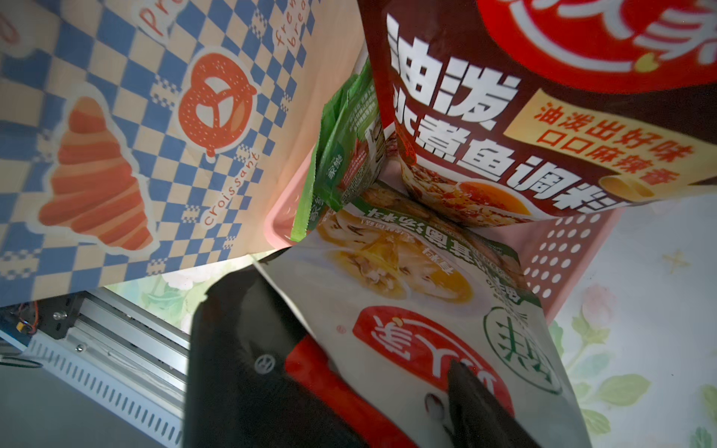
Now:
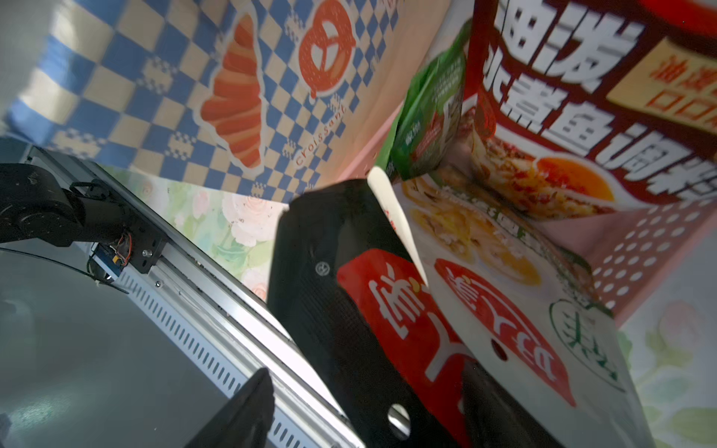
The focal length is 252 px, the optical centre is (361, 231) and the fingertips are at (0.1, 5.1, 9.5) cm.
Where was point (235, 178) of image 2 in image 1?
[118, 267]
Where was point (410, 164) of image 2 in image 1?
[339, 195]
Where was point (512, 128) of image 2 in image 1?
[430, 159]
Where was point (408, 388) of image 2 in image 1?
out of view
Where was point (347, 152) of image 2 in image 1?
[272, 193]
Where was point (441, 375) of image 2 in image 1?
out of view
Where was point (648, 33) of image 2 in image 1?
[524, 84]
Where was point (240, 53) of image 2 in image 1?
[85, 141]
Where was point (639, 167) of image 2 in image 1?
[544, 188]
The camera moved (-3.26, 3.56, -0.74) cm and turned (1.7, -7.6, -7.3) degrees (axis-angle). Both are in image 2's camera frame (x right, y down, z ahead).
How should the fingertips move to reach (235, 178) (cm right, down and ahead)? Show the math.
Match in image 1: (118, 267)
Lens distortion: small, but non-square pixels can throw off triangulation
Depth ≈ 15.4 cm
Right of the camera ≈ -7.8 cm
Down from the camera ≈ -3.1 cm
Offset = (right, down, depth) - fingertips = (-7.8, -3.1, 15.4) - (0.1, 5.1, 9.5) = (-7.9, -8.2, 5.9) cm
Is that point where the fingertips would close? no
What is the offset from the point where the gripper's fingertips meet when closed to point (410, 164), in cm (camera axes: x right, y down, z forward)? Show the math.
Match in image 1: (339, 195)
Lens distortion: small
With the camera's turn undone = (339, 195) rotated by (-1.7, 7.6, 7.3) degrees = (377, 202)
Disparity in y = 202 - 164 = 38 px
Pixels from centre = 202 - 231 = -29 px
Depth = (focal length × move down - pixels from centre × move ahead) / disparity = (252 × 3.56 - (-29) × (-0.74)) / 38 = (897.12 - 21.46) / 38 = 875.66 / 38 = 23.0 cm
Right of the camera ≈ 4.5 cm
Down from the camera ≈ -5.8 cm
Offset = (right, down, depth) - fingertips = (4.5, -5.8, 23.0) - (0.1, 5.1, 9.5) = (4.4, -10.9, 13.5) cm
Is that point where the fingertips would close? no
